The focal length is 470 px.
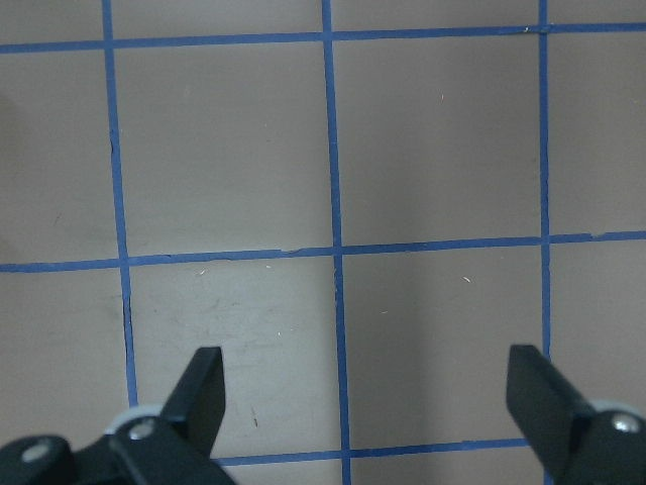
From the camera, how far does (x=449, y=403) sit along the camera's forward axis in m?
0.55

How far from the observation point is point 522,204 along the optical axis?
0.54 metres

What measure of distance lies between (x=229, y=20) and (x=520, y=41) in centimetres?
32.4

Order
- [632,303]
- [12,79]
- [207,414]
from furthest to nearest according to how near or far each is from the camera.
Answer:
1. [632,303]
2. [12,79]
3. [207,414]

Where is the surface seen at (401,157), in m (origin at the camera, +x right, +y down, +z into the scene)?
(0.079, -0.094, 0.532)

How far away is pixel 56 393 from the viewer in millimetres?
534

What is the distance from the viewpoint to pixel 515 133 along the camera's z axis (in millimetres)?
535

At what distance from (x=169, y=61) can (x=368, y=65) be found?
8.64 inches

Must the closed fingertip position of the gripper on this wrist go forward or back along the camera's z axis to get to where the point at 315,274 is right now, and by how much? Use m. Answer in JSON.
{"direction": "forward", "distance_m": 0.377}

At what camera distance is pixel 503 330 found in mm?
549

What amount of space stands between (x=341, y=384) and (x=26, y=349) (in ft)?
1.17

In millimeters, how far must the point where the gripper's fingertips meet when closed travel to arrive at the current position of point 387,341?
396

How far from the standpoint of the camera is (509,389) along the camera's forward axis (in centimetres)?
14.3

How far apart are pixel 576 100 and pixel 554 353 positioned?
0.959ft

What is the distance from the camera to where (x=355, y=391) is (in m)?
0.55

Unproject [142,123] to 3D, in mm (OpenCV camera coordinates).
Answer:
(-207, -129, 519)

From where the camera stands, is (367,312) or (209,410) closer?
(209,410)

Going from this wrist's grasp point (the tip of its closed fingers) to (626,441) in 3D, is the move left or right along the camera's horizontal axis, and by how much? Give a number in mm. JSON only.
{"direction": "right", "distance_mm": 46}

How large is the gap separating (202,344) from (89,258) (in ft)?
0.52

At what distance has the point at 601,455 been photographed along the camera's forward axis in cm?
8.7

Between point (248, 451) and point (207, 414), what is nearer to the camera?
point (207, 414)

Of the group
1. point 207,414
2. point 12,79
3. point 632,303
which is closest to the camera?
point 207,414

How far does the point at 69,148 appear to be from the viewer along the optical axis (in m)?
0.52

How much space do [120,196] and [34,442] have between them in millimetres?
473

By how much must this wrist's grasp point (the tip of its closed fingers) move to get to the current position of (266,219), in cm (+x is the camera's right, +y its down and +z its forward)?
(-8.4, -6.2, 37.2)

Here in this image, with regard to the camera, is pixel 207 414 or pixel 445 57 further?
pixel 445 57

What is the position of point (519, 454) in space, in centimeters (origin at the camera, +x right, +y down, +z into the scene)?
(22.3, 25.3, 55.9)
